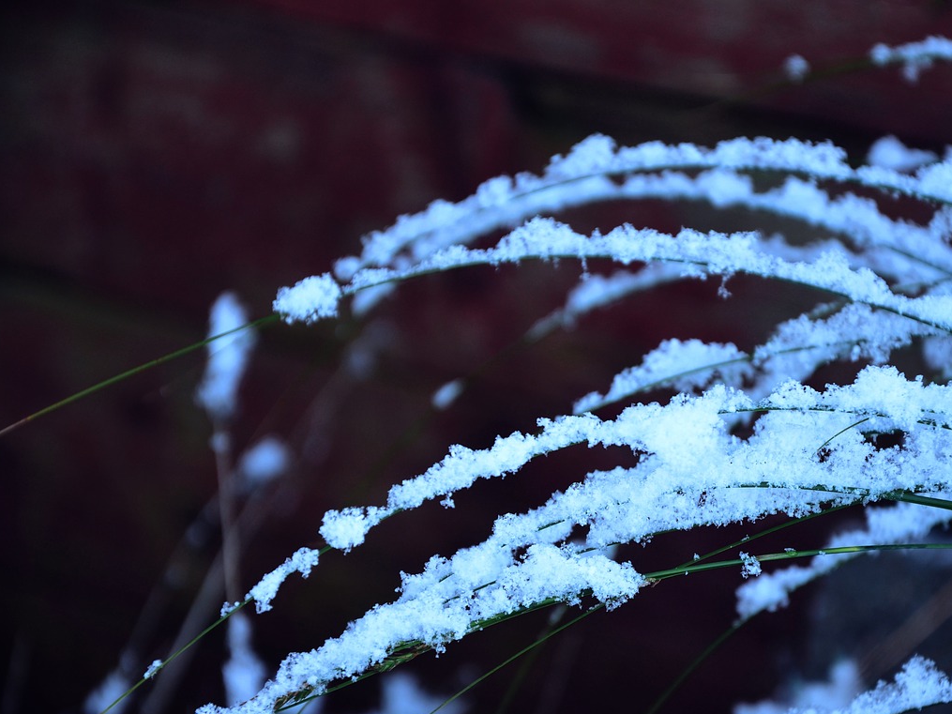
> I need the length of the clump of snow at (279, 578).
about 35 mm
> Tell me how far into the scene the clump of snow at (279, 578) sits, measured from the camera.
about 304 mm
